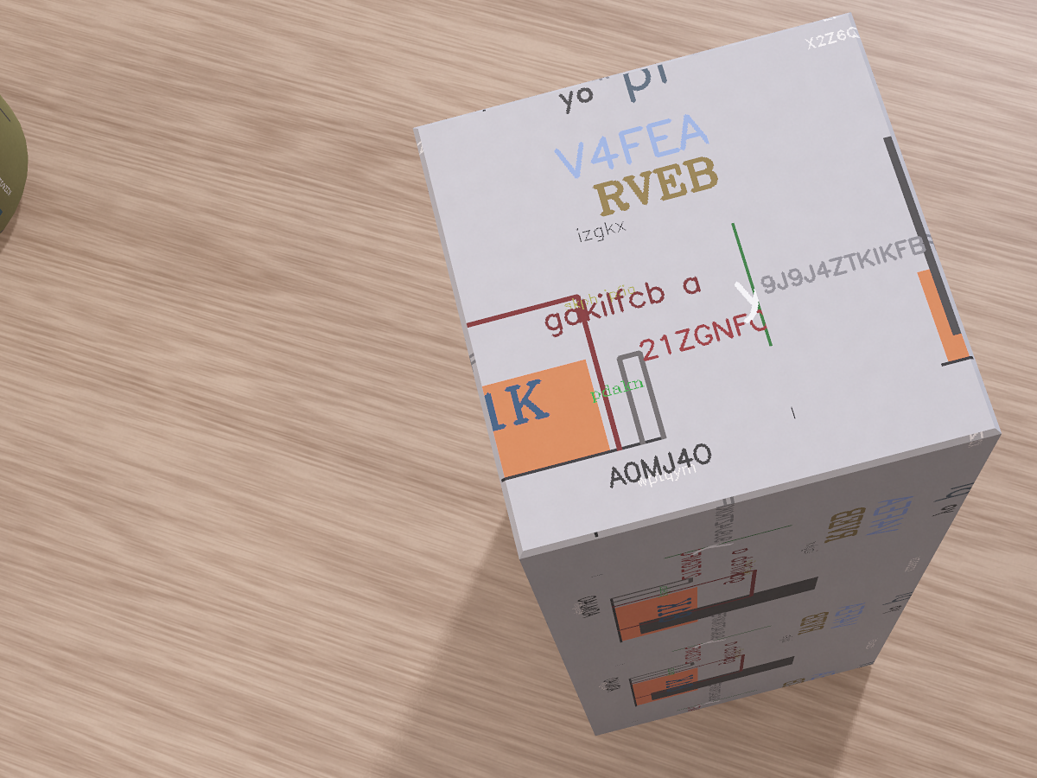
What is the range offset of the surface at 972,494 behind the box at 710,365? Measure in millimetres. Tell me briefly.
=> I'd say 179 millimetres.
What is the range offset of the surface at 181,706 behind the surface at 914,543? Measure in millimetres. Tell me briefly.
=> I'd say 134 millimetres.
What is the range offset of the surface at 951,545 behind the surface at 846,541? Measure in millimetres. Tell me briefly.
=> I'd say 142 millimetres.
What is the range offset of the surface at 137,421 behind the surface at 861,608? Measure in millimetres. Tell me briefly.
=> I'd say 114 millimetres.
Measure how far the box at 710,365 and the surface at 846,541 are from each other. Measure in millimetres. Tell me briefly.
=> 51 millimetres or so.
